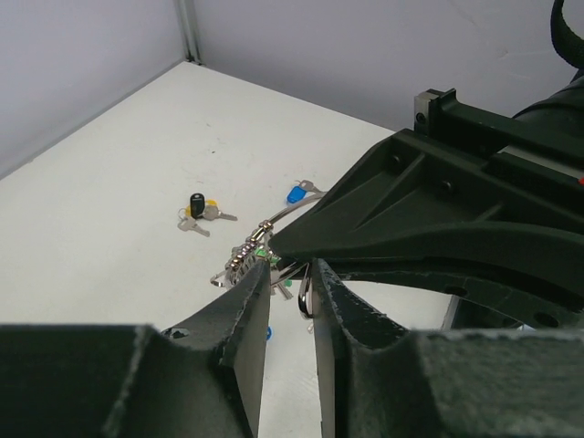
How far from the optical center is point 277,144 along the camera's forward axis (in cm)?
64.8

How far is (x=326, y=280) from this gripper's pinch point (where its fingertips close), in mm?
36

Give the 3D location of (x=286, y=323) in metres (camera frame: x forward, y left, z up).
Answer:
(0.441, 0.007, -0.124)

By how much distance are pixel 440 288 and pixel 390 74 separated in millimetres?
596

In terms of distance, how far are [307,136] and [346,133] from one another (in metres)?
0.073

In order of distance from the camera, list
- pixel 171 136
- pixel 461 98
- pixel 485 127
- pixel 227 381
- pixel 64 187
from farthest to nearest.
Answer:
1. pixel 171 136
2. pixel 461 98
3. pixel 64 187
4. pixel 485 127
5. pixel 227 381

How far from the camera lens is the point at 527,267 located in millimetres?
125

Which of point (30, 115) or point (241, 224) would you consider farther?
point (30, 115)

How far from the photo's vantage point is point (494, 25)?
20.51 inches

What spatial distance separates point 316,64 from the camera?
725 mm

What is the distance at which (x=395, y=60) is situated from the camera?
0.633 m

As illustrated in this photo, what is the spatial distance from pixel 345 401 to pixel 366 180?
127 mm

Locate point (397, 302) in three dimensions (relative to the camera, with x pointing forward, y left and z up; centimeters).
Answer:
(46.0, -13.5, -10.3)

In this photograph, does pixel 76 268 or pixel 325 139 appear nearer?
pixel 76 268

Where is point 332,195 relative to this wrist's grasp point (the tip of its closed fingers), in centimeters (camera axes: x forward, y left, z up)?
(1.9, -1.9, 3.1)

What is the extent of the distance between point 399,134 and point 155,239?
432 millimetres

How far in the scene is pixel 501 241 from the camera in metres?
0.124

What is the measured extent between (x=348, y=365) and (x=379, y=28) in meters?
0.678

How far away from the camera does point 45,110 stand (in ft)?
2.073

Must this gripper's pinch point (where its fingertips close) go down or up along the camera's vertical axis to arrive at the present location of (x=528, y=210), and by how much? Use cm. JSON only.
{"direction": "up", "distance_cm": 2.2}

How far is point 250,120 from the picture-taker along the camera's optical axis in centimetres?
69.2

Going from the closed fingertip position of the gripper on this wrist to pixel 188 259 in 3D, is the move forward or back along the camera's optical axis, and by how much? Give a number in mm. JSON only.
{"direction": "forward", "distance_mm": 346}

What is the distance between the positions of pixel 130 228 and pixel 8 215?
195 mm

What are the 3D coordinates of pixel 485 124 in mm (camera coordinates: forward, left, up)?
(145, -79, 40)

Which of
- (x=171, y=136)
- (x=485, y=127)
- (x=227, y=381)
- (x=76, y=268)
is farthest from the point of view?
(x=171, y=136)

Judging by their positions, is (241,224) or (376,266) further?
(241,224)

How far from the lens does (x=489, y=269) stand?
0.457ft
